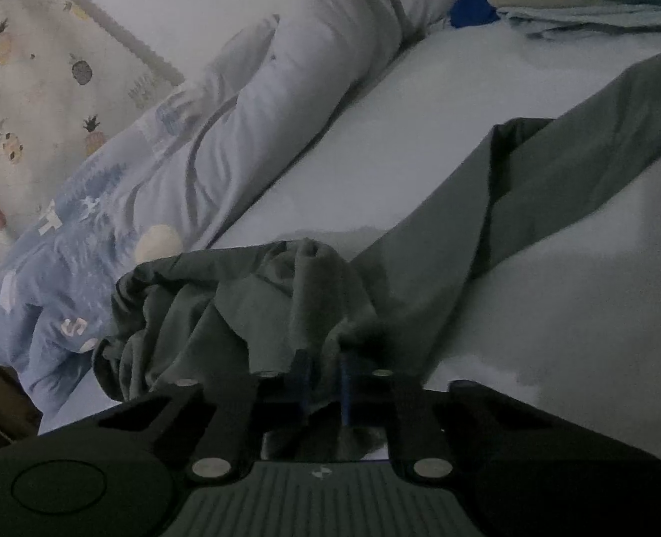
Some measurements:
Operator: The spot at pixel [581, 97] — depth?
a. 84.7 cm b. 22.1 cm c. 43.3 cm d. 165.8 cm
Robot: b
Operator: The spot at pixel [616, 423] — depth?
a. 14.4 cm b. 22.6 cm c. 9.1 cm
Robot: c
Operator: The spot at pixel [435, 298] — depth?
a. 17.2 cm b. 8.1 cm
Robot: a
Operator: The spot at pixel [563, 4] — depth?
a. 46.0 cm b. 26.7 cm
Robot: b
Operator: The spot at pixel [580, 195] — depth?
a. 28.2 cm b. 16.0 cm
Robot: b
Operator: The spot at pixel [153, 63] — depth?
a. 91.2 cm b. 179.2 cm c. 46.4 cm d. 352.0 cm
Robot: a
